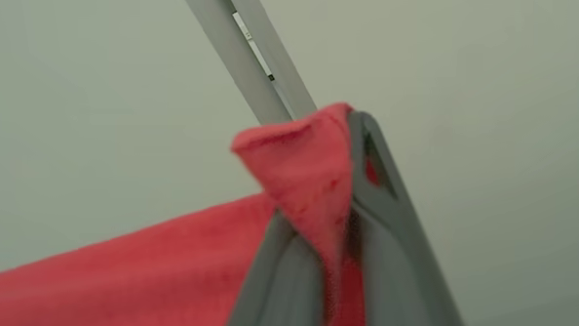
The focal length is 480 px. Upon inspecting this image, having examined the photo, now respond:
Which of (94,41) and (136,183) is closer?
(94,41)

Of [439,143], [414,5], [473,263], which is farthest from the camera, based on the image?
[473,263]

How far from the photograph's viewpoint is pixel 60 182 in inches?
30.30

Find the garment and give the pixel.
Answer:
(298, 159)

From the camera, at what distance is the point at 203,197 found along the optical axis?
2.391 feet

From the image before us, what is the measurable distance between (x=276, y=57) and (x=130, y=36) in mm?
194

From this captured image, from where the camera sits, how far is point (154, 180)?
2.400 feet

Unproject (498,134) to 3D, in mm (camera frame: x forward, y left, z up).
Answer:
(577, -258, 34)

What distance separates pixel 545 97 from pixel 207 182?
0.465 m

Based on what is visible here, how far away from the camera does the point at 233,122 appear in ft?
2.140

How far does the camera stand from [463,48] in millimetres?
531

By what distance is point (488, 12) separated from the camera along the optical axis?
19.86 inches

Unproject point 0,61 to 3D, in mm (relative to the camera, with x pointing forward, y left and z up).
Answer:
(677, 401, 141)

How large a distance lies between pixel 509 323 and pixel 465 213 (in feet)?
0.689

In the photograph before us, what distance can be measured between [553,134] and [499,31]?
0.488 ft

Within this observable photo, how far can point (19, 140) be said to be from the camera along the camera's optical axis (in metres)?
0.743

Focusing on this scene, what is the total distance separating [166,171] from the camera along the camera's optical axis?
71.9 cm

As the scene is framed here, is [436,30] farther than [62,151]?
No
